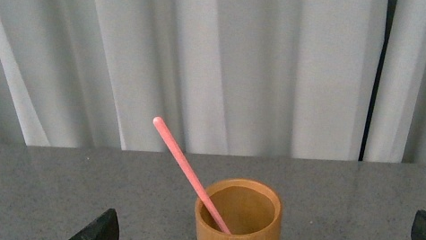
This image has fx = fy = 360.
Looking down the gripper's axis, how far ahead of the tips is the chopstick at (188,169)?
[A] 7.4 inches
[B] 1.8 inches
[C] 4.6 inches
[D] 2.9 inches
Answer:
[A] 7.4 inches
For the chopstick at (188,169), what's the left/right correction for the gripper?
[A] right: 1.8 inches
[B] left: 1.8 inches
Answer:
[B] left: 1.8 inches
